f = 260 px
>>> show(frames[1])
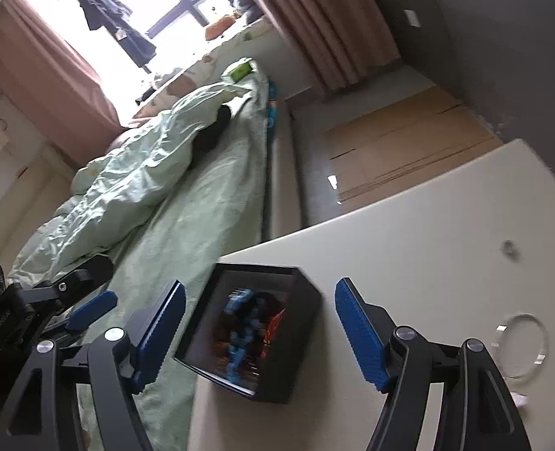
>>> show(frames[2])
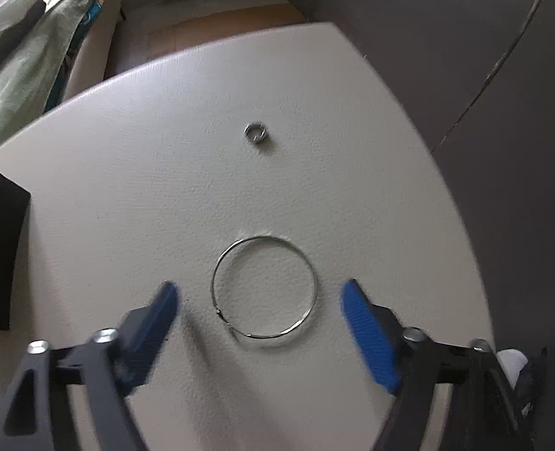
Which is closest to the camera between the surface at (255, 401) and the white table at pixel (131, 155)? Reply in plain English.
The surface at (255, 401).
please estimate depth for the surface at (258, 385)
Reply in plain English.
Somewhere near 11.2 cm.
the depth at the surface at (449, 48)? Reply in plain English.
Estimated at 35.2 cm.
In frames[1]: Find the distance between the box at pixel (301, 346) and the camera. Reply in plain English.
Close to 22.0 cm.
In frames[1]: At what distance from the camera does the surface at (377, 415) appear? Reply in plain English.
The surface at (377, 415) sits about 15.6 cm away.
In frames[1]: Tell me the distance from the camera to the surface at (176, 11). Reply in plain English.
172.2 cm or so.
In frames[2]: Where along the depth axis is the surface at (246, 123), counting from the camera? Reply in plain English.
Roughly 15.5 cm from the viewpoint.
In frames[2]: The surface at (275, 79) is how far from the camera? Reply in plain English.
Around 16.6 cm.
